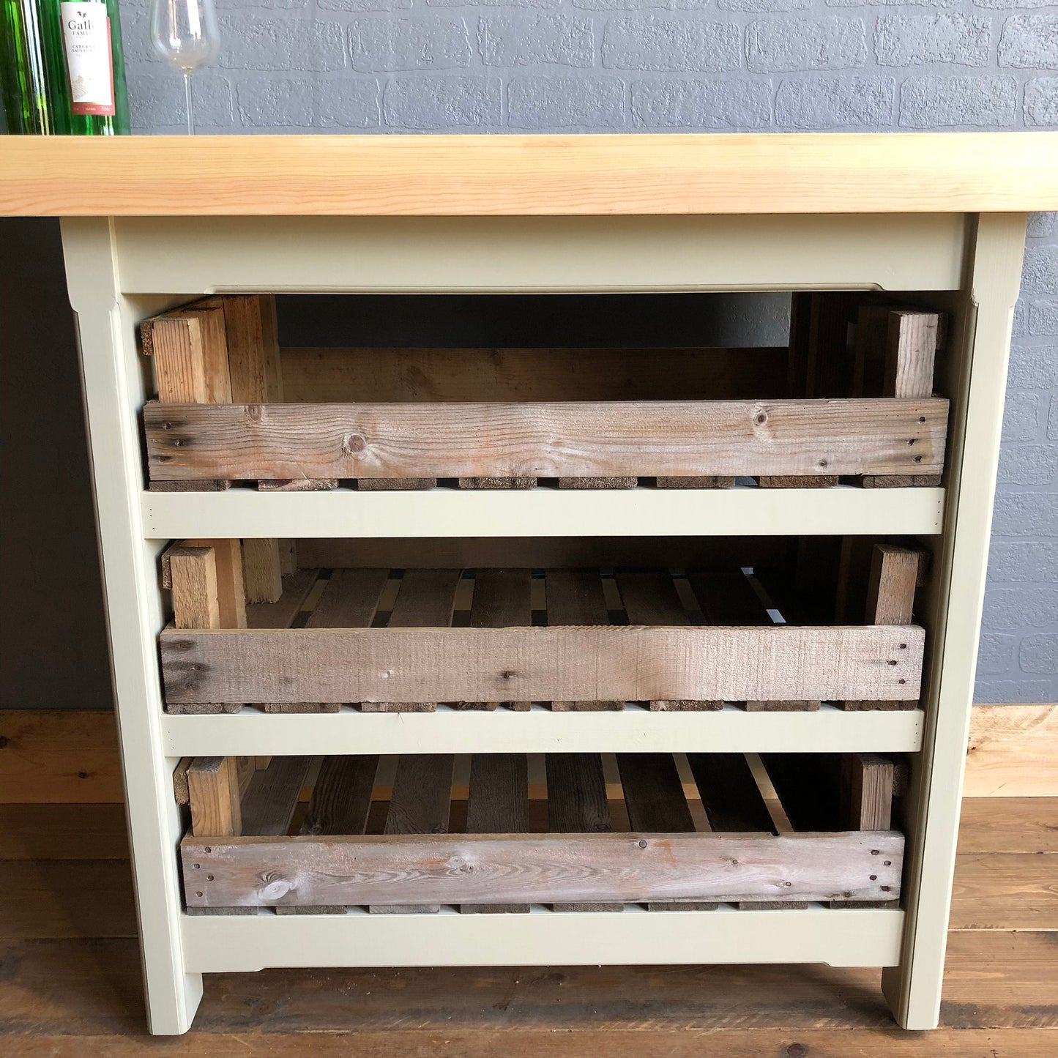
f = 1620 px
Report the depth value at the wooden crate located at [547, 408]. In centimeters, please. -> Approx. 149.8 cm
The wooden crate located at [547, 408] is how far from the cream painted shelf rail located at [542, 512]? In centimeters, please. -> Approx. 9.7 cm
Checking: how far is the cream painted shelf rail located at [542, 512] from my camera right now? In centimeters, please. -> Approx. 151.2 cm
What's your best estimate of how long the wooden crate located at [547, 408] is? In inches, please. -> Approx. 29.4 in
